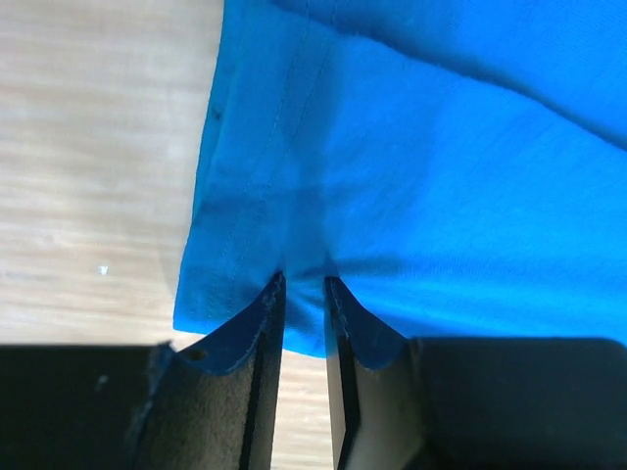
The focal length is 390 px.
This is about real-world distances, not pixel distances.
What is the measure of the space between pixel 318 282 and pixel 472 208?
60 mm

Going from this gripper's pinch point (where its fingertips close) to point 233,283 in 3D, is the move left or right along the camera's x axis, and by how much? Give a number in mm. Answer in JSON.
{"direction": "left", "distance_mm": 27}

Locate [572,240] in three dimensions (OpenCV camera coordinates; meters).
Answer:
(0.088, 0.001, 0.130)

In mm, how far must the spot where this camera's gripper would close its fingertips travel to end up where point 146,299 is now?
69

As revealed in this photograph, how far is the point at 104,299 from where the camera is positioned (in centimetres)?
16.4

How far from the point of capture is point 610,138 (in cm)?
11.0

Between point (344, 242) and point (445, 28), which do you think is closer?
point (445, 28)

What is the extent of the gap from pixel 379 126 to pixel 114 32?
0.07 m

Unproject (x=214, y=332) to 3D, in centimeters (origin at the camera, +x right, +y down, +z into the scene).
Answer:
(-2.4, 2.3, 9.2)

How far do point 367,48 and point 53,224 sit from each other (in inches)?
4.89

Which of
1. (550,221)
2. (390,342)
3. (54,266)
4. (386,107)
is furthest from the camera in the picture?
(54,266)

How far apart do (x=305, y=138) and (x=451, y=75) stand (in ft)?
0.14

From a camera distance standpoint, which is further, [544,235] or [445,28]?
[544,235]

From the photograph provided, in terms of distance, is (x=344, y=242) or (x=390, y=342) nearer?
(x=390, y=342)

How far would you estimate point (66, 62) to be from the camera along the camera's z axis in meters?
0.10

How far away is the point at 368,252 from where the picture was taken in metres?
0.14

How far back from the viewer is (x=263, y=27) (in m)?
0.10

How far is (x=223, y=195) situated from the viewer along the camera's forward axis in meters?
0.12

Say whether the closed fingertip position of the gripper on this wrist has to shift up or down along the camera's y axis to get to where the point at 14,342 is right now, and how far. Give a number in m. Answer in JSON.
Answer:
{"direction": "down", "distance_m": 0.033}

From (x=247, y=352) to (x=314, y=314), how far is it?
0.269 ft

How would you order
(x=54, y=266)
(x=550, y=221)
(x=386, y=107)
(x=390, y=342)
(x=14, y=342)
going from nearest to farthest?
(x=390, y=342) → (x=386, y=107) → (x=550, y=221) → (x=54, y=266) → (x=14, y=342)

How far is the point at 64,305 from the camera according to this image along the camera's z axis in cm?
16.7

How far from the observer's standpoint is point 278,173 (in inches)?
4.69

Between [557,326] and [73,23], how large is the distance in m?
0.20

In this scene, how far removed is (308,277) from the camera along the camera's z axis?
0.476 feet

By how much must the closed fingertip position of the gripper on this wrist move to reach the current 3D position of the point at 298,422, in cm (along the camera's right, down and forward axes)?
(-0.6, 9.1, 7.6)

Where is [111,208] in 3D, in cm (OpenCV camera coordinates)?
(-7.1, -1.0, 13.3)
